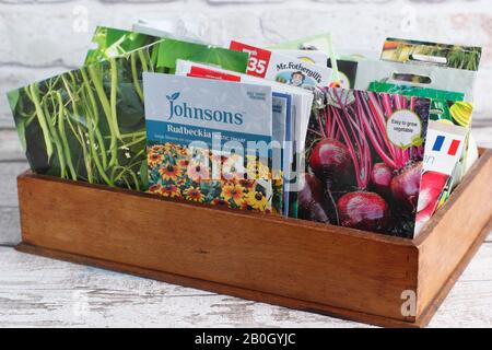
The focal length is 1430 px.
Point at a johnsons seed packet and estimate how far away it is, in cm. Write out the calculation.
Position in the image: (210, 141)
Endpoints: (144, 73), (279, 211)
Size in the image = sqrt((279 - 144)^2 + (211 - 73)^2) = 193 px
True size ≈ 13.3 cm
Depth = focal length * true size / size in the image = 1430 * 13.3 / 193 = 98.5 cm
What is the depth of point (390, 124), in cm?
95.1
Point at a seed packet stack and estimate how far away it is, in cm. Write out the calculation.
Position in the image: (260, 126)
Endpoints: (11, 106), (470, 139)
Size in the image = sqrt((470 - 11)^2 + (139 - 106)^2) = 460 px
True size ≈ 32.2 cm
Depth = focal length * true size / size in the image = 1430 * 32.2 / 460 = 100.1 cm
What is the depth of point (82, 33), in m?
1.278
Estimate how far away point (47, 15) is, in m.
1.274
